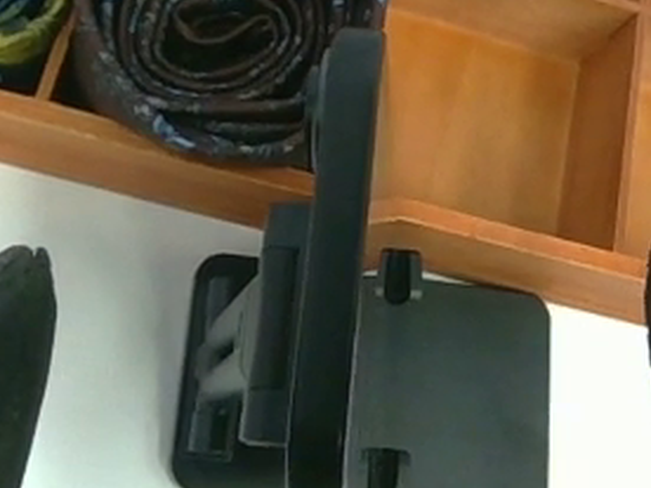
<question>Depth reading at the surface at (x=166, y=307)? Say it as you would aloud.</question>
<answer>thirty-one centimetres</answer>
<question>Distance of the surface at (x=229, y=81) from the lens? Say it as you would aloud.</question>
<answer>thirty centimetres</answer>
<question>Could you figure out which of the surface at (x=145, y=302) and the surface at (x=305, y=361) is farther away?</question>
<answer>the surface at (x=145, y=302)</answer>
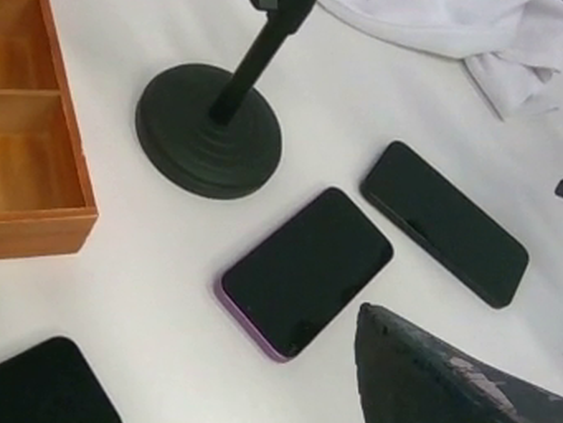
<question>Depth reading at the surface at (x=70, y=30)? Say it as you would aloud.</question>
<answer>fifty-two centimetres</answer>
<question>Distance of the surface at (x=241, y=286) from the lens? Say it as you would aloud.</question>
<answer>forty-seven centimetres</answer>
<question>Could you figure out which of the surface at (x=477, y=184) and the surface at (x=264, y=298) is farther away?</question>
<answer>the surface at (x=477, y=184)</answer>
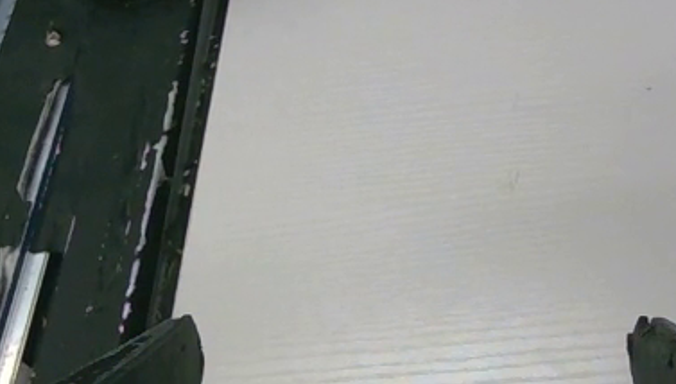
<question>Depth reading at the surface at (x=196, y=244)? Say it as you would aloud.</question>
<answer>thirty-four centimetres</answer>
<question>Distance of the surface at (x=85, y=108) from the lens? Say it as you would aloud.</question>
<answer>forty-one centimetres</answer>
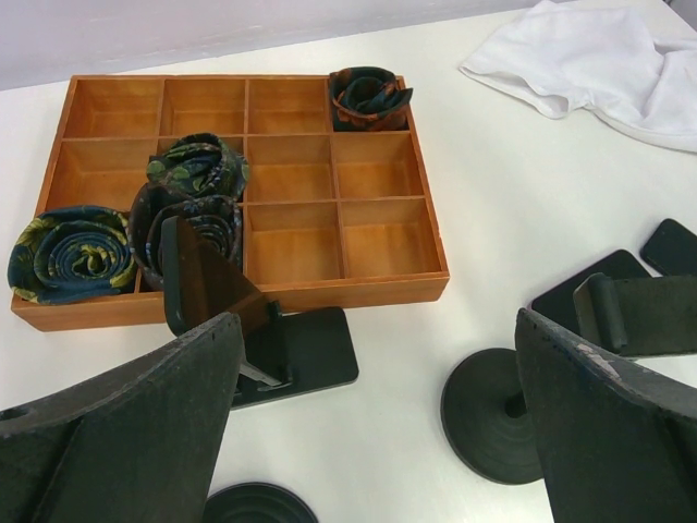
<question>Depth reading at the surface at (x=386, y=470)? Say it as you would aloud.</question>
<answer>thirty-seven centimetres</answer>
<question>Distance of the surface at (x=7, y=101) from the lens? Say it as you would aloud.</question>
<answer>fifty-four centimetres</answer>
